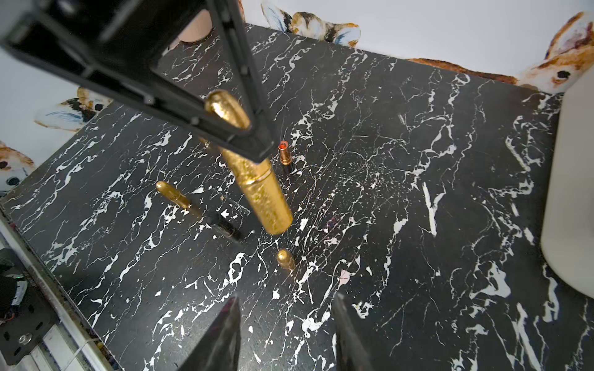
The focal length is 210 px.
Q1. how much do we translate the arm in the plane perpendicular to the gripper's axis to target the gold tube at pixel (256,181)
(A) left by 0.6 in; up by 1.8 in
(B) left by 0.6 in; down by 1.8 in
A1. A

